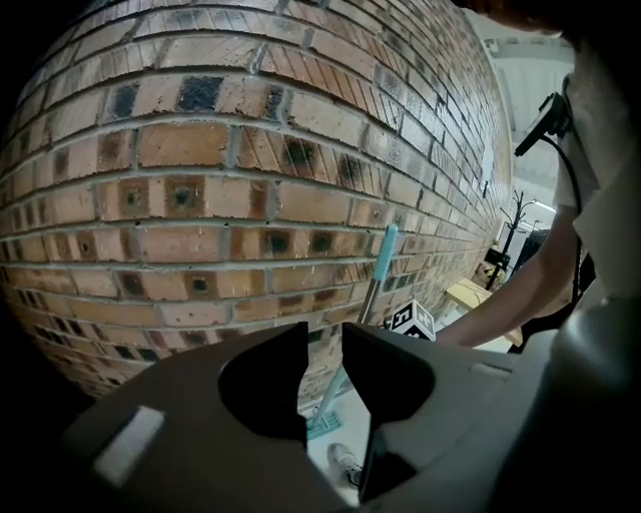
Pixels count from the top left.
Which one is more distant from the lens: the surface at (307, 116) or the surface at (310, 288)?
the surface at (310, 288)

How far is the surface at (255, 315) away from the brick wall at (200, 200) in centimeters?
20.0 cm

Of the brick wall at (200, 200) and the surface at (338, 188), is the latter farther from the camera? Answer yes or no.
yes

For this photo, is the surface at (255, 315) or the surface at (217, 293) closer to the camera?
the surface at (217, 293)

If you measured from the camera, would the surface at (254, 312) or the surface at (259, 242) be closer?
the surface at (259, 242)

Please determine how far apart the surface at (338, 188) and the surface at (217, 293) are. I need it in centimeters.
23.9 cm

